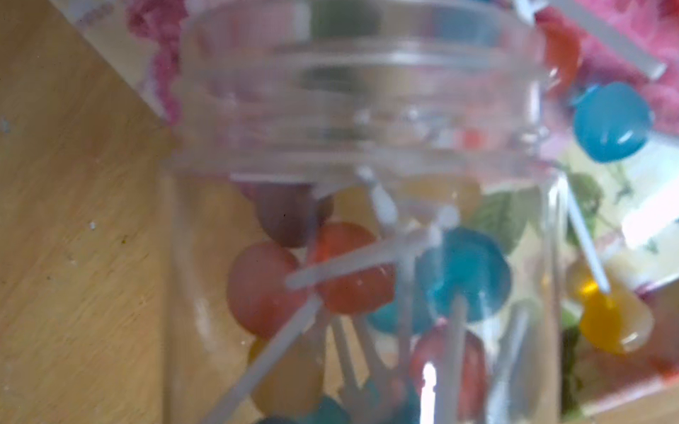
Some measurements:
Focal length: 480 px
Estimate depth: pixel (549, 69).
3.7 in
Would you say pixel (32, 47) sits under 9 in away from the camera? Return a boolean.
true
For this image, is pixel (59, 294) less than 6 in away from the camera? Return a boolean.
false
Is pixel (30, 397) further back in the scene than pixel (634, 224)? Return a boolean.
true
